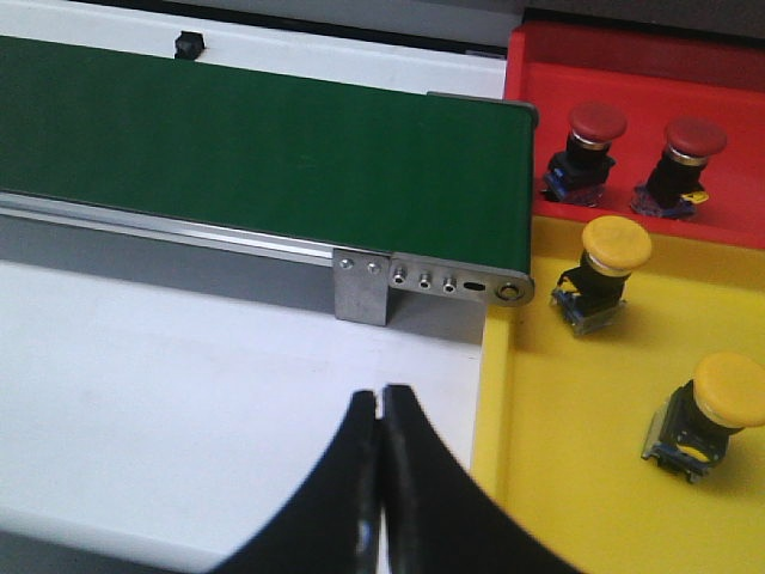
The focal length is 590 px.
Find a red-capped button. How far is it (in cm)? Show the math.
Location: (599, 122)
Edge pixels: (570, 121), (626, 121)
Apparent size = 626 - 570 = 56 px
Physical size: about 3.5 cm
Distance = focal length * physical size / apparent size = 590 * 3.5 / 56 = 36.9 cm
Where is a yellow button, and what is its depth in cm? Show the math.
Location: (729, 382)
Edge pixels: (729, 352), (729, 426)
Apparent size = 426 - 352 = 74 px
Physical size: about 3.6 cm
Distance = focal length * physical size / apparent size = 590 * 3.6 / 74 = 28.7 cm
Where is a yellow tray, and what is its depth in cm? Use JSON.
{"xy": [569, 403], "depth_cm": 34.6}
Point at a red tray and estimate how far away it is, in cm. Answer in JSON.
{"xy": [660, 78], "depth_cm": 54.8}
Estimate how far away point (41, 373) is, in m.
0.353
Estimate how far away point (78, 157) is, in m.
0.368
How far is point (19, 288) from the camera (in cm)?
39.4
